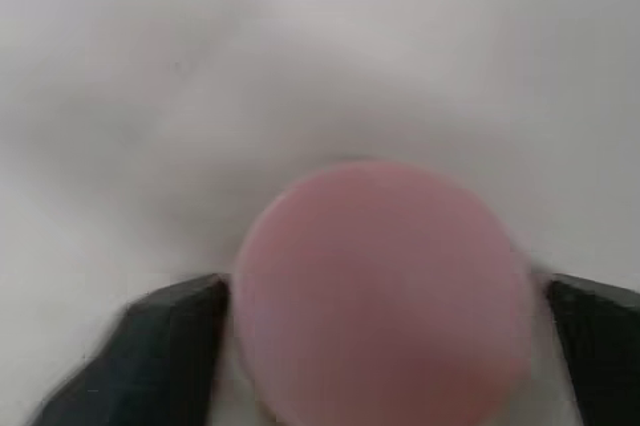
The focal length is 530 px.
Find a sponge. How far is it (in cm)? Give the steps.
Position in the image: (380, 307)
Opposite edges: (255, 384), (506, 234)
Span in the image = sqrt((506 - 255)**2 + (384 - 234)**2) = 292 px
Physical span ~ 4.9 cm
Distance from the camera = focal length * physical span / span in the image = 530 * 4.9 / 292 = 8.9 cm
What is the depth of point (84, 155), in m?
0.111
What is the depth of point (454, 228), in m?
0.088
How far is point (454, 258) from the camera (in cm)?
8.7
